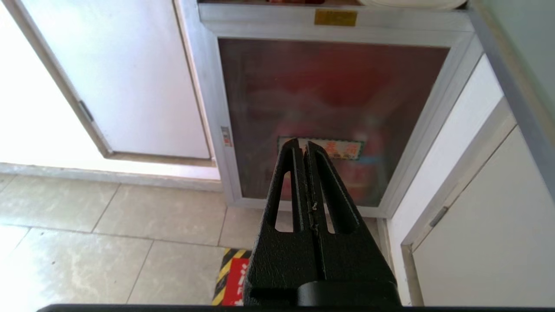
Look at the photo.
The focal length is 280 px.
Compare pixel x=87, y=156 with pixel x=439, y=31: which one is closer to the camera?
pixel x=439, y=31

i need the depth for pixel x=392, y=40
around 648mm

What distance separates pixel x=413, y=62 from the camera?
around 685mm

